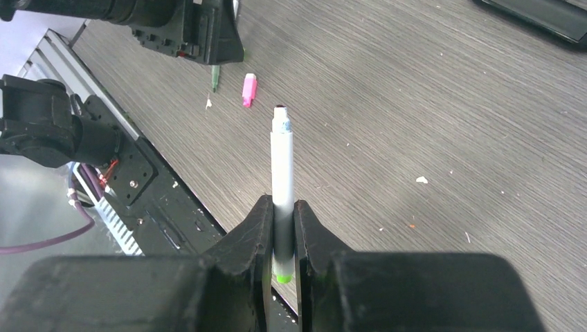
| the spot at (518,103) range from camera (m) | 0.27 |
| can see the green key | N. |
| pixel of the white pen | (282,163) |
